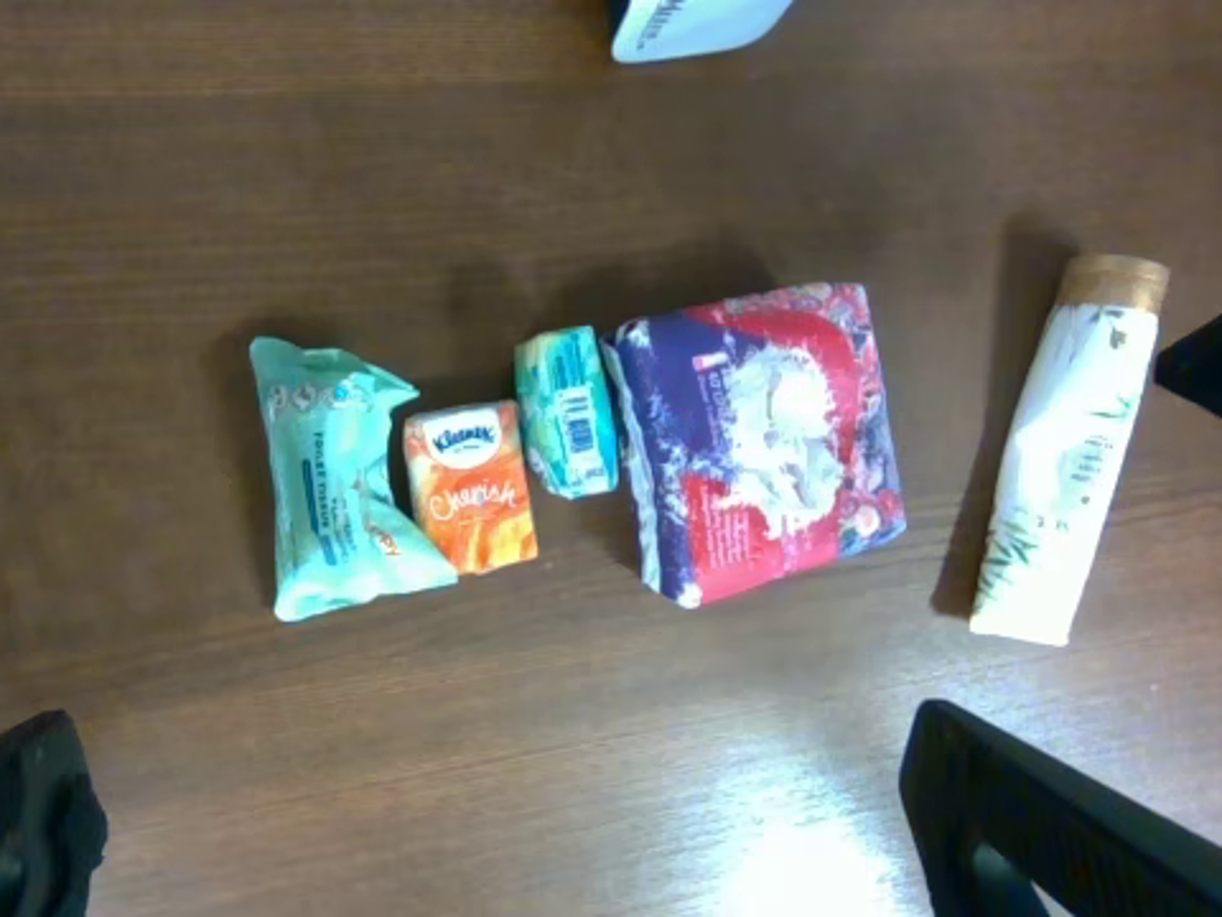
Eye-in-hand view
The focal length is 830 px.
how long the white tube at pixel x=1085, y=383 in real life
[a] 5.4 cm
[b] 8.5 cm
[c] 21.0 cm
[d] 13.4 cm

[c] 21.0 cm

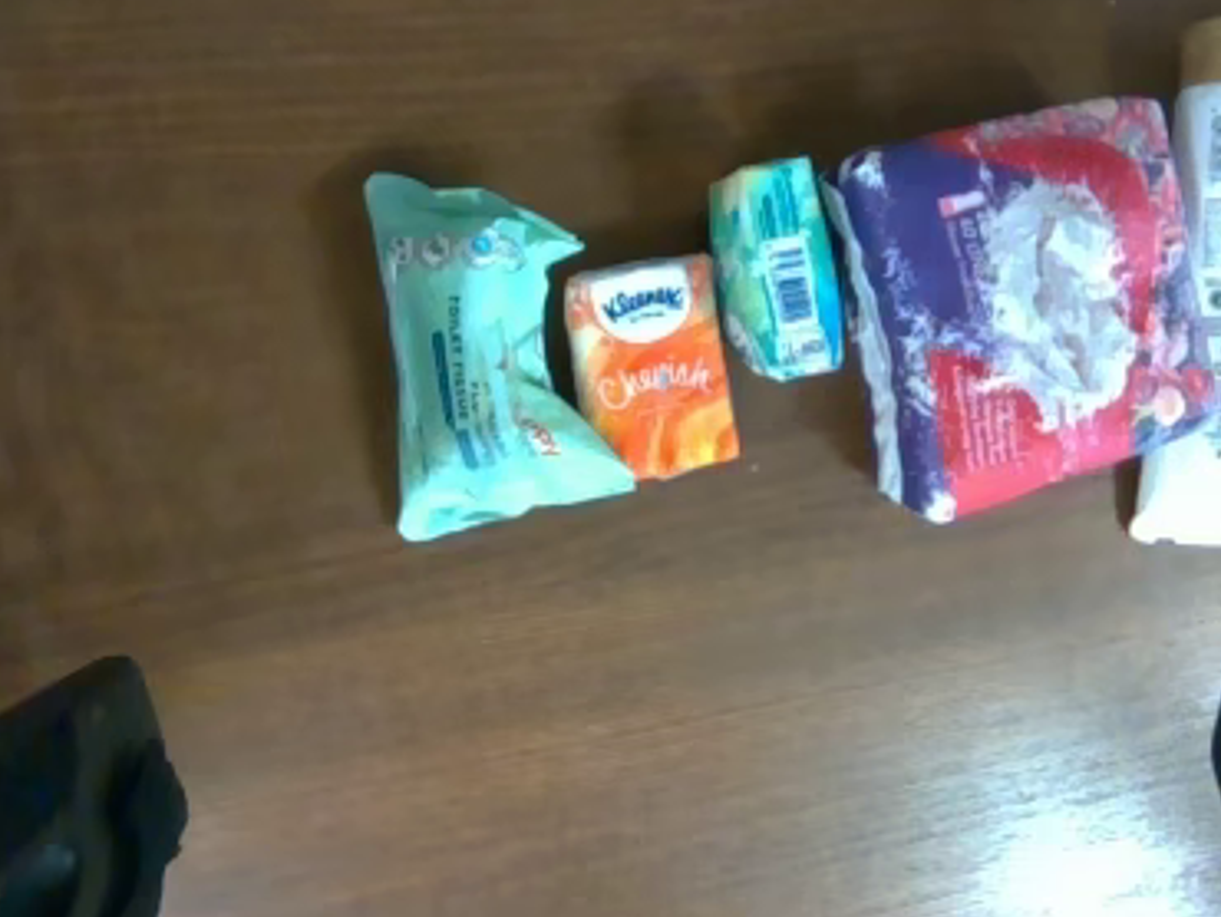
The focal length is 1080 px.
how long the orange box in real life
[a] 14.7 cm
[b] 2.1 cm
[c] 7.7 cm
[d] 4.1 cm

[c] 7.7 cm

